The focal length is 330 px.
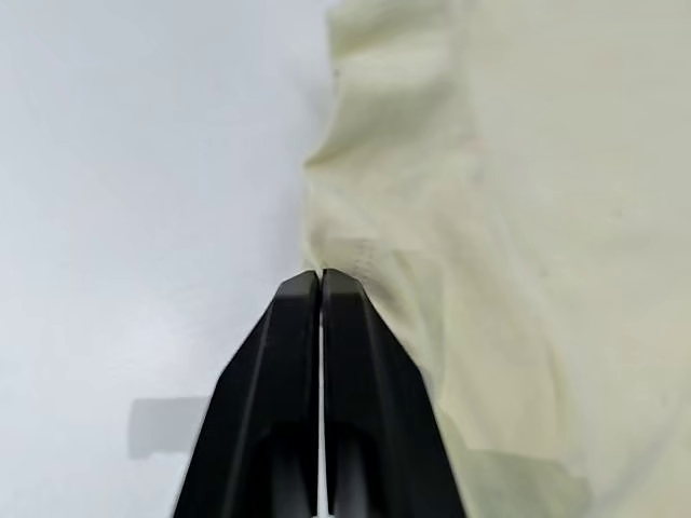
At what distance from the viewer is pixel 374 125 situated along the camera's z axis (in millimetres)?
117

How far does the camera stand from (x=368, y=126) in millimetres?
116

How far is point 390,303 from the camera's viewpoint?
0.355ft

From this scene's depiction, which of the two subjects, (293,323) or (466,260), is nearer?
(293,323)

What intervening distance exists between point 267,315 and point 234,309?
0.06 meters

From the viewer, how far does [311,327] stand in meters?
0.07

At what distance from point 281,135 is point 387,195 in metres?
0.05

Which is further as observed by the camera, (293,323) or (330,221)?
(330,221)

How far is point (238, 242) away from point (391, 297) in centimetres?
6.2

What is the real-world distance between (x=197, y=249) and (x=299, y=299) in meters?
0.07

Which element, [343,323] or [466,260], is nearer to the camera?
[343,323]

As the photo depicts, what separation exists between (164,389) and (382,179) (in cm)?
10.9

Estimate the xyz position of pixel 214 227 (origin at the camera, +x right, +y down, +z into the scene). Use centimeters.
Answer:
(-5.1, -1.8, 12.6)

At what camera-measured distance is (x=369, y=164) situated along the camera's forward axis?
0.12 m

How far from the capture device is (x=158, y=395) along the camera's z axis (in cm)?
11.8

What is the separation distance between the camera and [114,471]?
0.367 feet

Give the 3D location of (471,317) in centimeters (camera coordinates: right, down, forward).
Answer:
(4.4, 1.5, 11.5)

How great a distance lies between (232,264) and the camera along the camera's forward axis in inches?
4.90

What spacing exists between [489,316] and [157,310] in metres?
0.12

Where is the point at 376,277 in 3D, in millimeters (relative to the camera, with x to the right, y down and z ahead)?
(10, 1, 108)

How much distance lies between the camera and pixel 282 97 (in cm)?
12.9
